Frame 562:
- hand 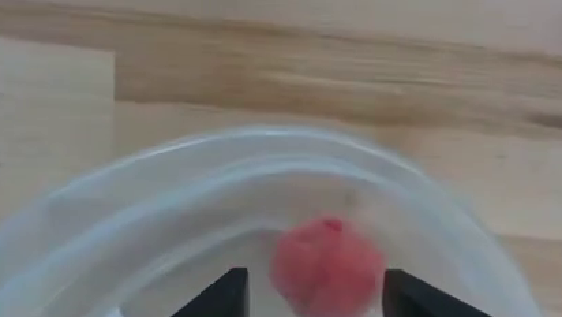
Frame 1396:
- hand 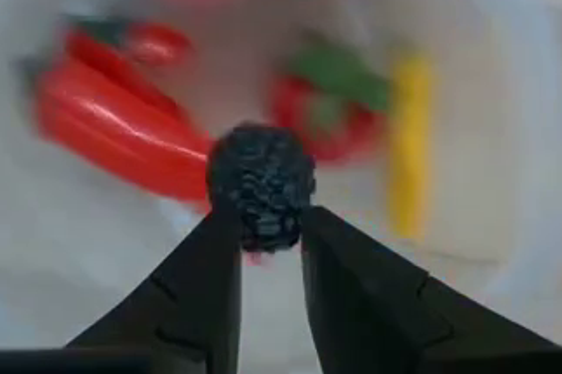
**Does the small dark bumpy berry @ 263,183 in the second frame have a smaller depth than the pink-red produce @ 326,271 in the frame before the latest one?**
Yes.

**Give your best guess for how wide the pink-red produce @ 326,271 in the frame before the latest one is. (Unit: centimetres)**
3.3 cm.

